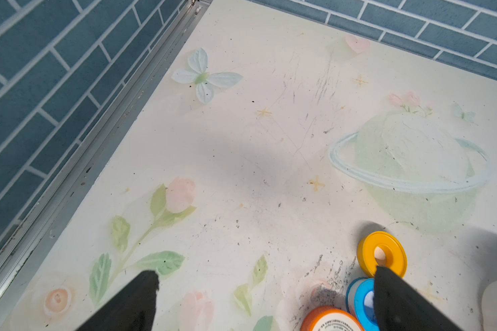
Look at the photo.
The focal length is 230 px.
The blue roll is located 8.9 in from the end effector's fingertips.
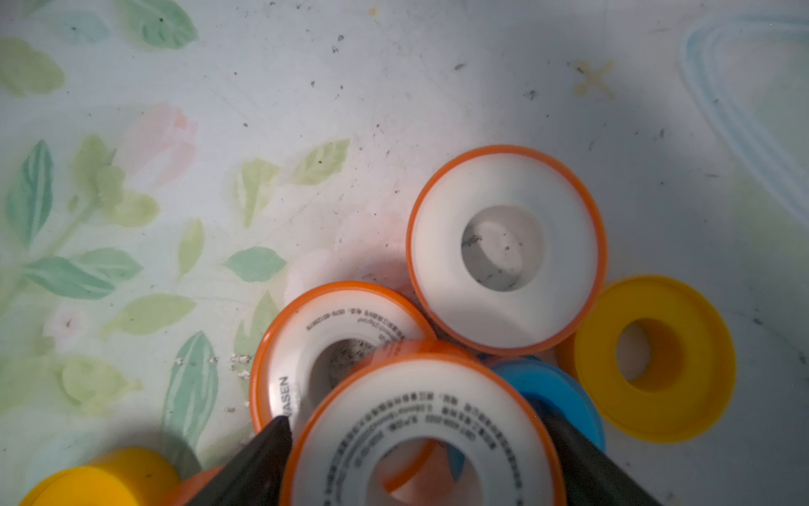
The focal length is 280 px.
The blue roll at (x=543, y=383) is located 1.9 in from the end effector's fingertips.
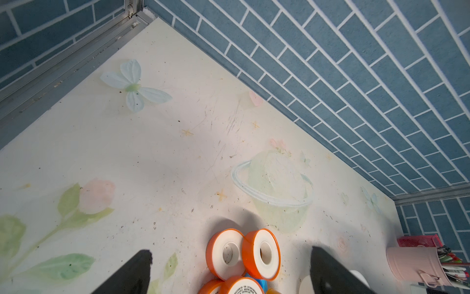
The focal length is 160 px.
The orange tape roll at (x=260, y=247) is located 8.1 in from the end effector's fingertips.
